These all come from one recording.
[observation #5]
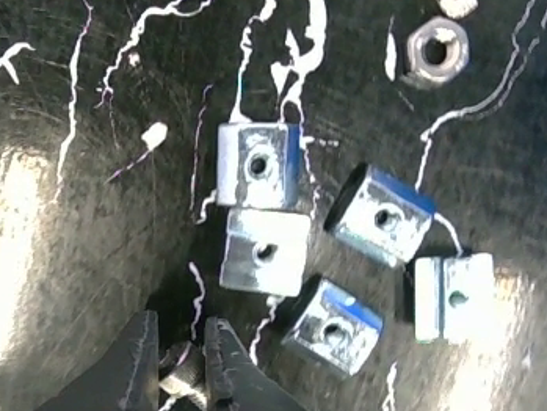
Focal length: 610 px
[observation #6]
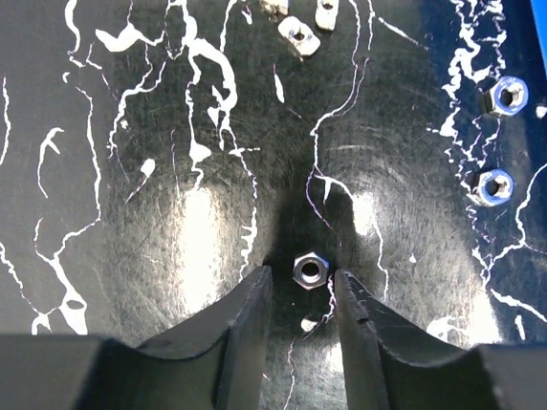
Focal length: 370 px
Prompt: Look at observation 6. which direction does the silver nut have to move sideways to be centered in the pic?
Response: left

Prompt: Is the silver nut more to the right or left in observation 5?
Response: right

